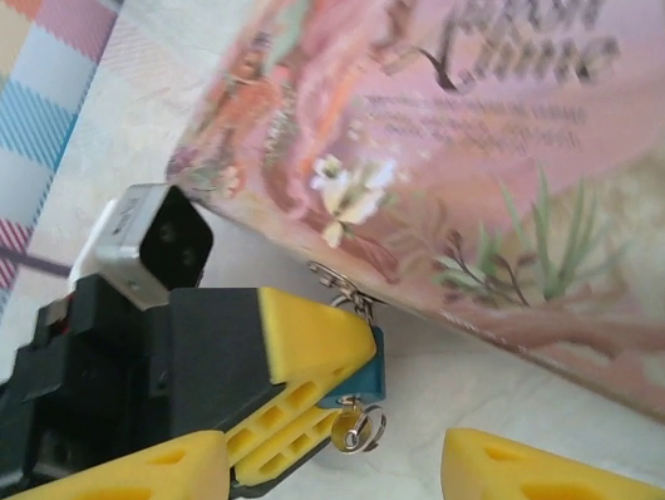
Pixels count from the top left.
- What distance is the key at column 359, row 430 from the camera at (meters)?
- 0.173 meters.
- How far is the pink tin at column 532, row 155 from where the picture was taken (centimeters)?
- Roughly 12.4 centimeters from the viewpoint.
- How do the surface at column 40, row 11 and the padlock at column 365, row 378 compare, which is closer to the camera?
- The padlock at column 365, row 378 is closest.
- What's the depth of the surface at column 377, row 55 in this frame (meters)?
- It's 0.175 meters away.
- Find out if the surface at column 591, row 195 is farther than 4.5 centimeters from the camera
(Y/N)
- Y
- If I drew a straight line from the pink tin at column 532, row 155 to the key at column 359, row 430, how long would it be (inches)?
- That's roughly 4.3 inches.
